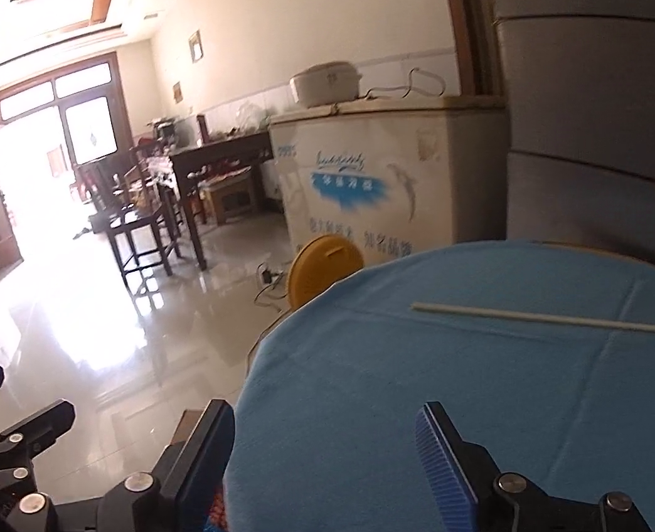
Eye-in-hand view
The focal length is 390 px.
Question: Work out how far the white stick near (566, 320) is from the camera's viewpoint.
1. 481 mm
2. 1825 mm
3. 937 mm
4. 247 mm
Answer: 1

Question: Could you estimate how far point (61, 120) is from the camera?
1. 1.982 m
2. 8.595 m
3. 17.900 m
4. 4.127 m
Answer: 4

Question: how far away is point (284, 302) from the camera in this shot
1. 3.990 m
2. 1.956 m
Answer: 2

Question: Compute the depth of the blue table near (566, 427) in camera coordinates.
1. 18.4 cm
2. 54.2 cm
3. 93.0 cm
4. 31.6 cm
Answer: 4

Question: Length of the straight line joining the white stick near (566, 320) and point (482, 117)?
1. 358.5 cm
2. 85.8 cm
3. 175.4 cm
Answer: 2

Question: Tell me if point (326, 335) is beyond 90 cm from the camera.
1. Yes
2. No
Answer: 2

